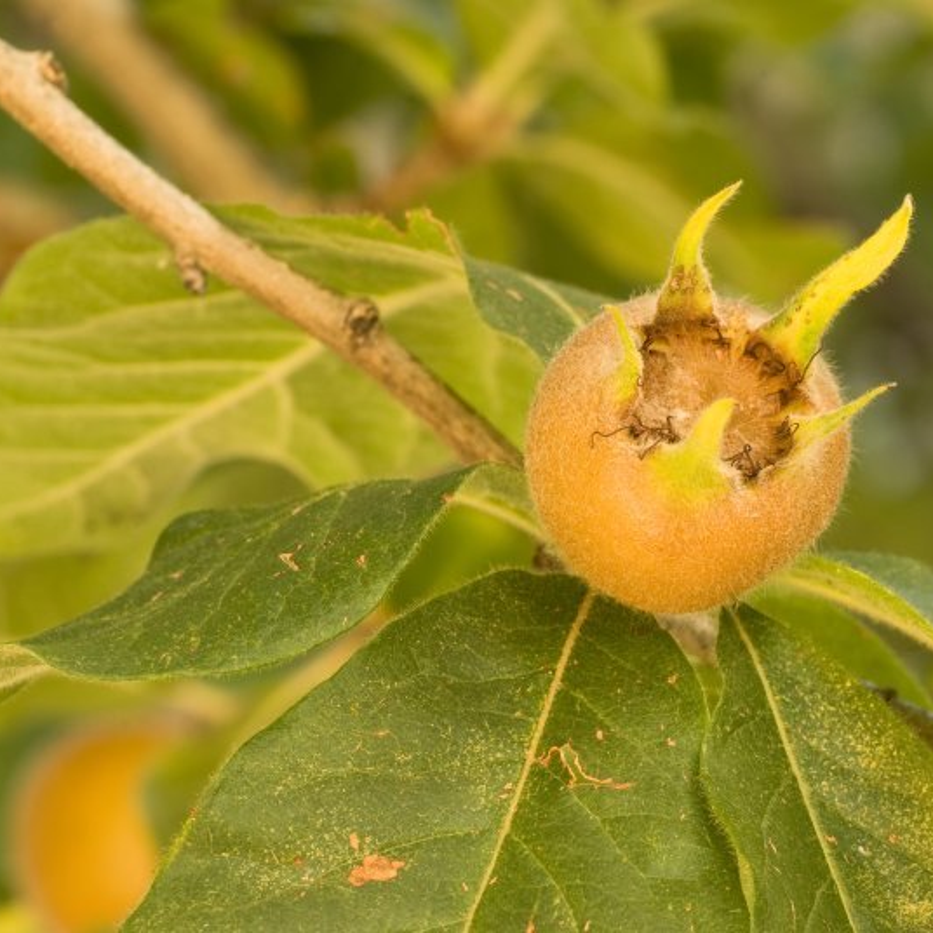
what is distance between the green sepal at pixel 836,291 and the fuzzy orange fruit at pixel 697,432 2.1cm
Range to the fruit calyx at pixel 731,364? 25.6cm
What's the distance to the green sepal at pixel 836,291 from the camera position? 24.7cm
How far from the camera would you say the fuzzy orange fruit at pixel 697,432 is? 23.9cm
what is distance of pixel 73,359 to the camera 32.4cm
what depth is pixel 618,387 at 24.5cm
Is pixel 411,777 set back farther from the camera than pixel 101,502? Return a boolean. false
